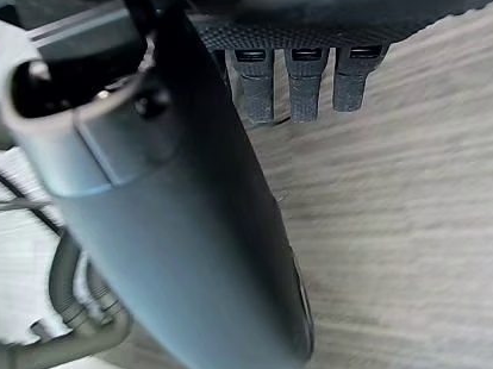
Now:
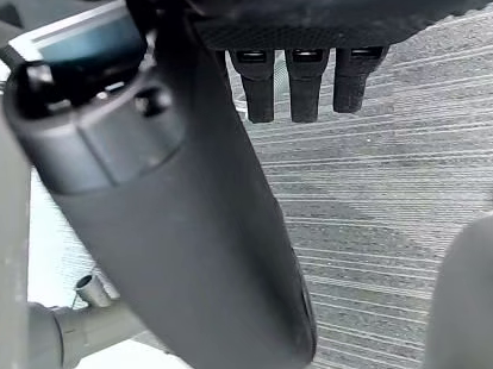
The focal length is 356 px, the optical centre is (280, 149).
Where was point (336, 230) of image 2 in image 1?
hidden
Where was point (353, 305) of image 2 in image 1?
hidden
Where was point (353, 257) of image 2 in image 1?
hidden
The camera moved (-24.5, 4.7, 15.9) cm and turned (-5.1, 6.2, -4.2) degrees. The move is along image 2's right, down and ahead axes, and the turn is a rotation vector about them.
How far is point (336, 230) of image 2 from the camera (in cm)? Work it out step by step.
In image 1: hidden, so can't triangulate
Depth by eye ≈ 67.2 cm
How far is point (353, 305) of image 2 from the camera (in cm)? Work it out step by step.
In image 1: hidden, so can't triangulate
Depth by eye ≈ 65.5 cm
